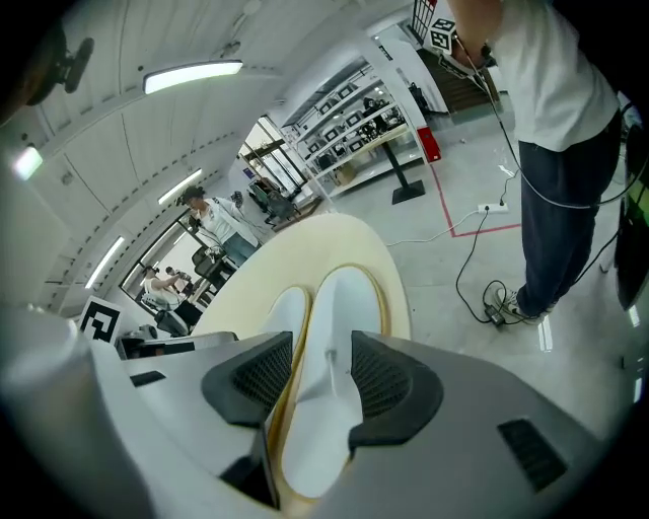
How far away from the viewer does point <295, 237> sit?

21.3 in

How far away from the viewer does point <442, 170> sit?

59.0 in

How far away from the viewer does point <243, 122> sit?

112.2 in

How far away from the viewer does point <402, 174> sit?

60.1 in

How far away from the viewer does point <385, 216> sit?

66.6 in

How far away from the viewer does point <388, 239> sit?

54.7 in

